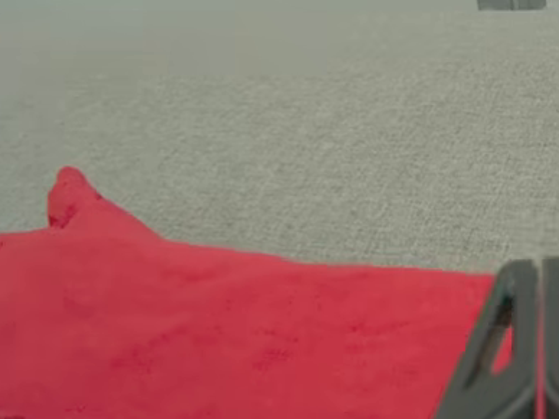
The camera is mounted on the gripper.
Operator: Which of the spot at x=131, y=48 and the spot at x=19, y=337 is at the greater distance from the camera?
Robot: The spot at x=131, y=48.
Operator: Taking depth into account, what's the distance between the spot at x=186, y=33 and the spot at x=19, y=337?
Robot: 30.7 cm.
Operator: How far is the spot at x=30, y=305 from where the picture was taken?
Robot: 24.6 cm.
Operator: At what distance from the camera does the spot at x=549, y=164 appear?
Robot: 27.2 cm.
